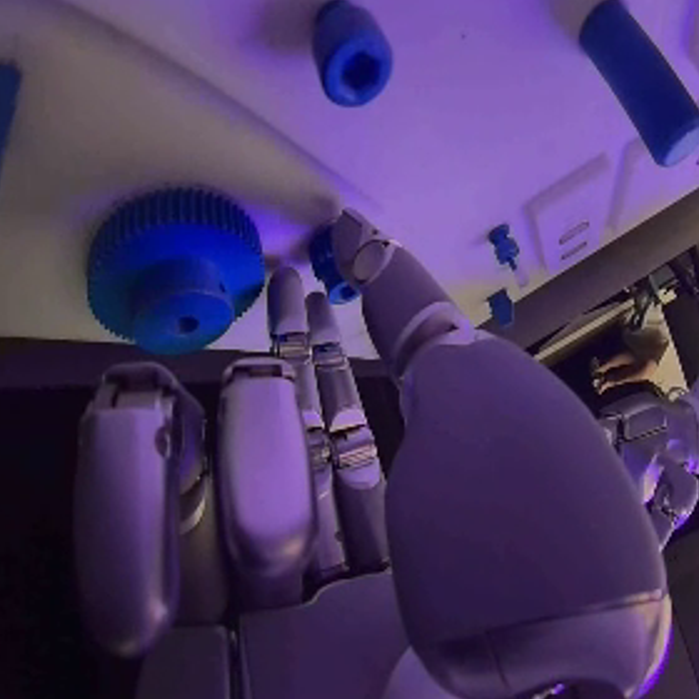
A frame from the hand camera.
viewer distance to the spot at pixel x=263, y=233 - 118 mm
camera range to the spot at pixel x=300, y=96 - 69 mm
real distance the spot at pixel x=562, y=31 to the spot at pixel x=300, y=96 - 72 mm
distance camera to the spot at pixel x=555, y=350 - 1556 mm
